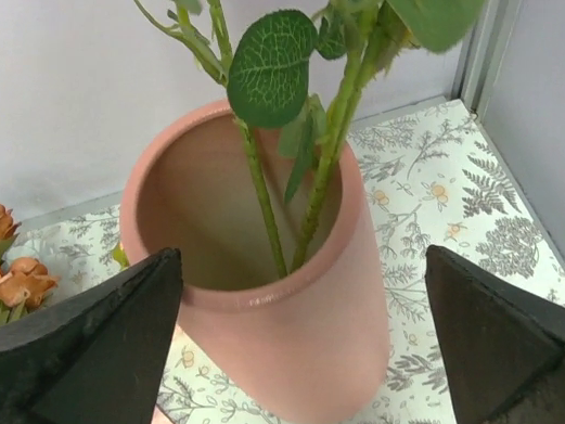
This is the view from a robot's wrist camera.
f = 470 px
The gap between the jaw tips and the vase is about 3.7 cm.
